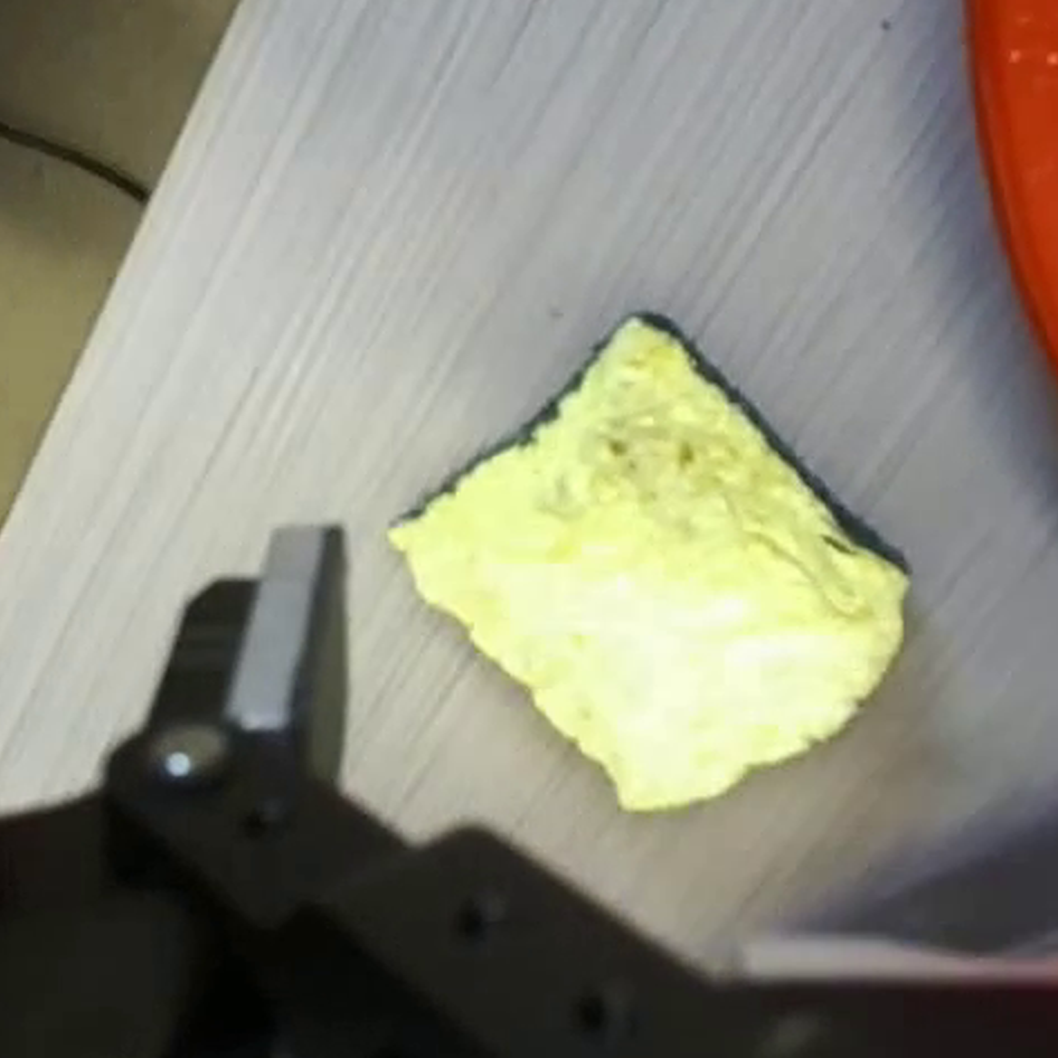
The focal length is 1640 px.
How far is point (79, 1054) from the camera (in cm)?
11.5
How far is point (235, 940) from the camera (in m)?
0.104
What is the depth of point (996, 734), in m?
0.272
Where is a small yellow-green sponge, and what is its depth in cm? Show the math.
Pixel: (660, 582)
Edges: (518, 433), (815, 744)
Apparent size = √((815 - 518)² + (744 - 433)²) = 430 px
Actual size ≈ 6.5 cm
Distance = focal length · actual size / apparent size = 1640 · 6.5 / 430 = 24.8 cm
